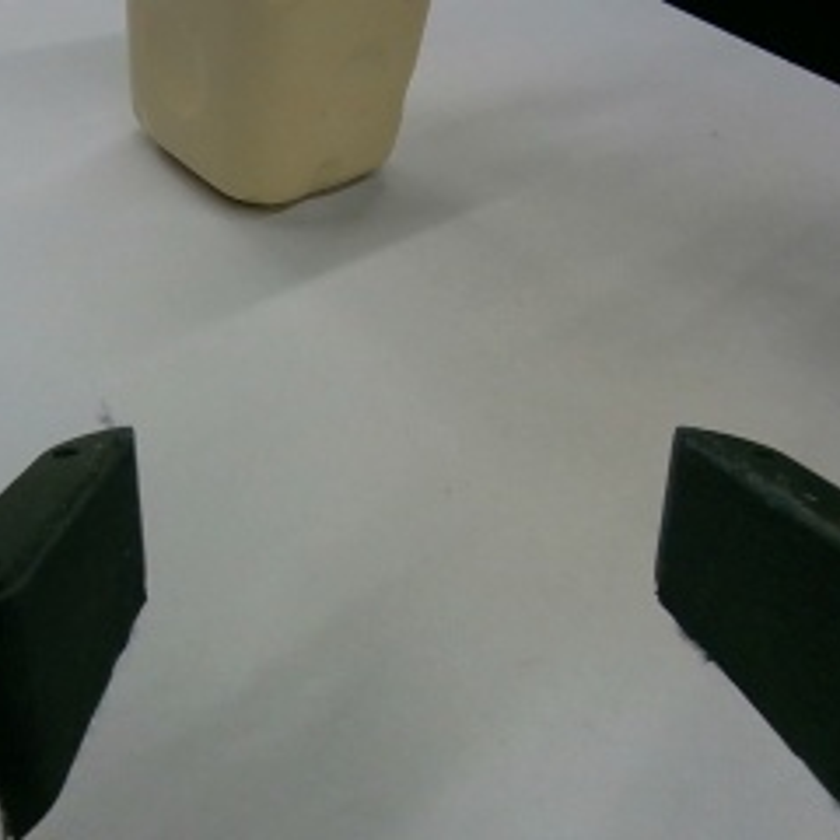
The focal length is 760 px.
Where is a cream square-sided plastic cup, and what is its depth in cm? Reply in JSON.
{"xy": [271, 78], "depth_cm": 23.3}
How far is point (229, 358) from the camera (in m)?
0.227
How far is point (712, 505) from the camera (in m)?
0.090
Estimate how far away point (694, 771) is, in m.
0.166
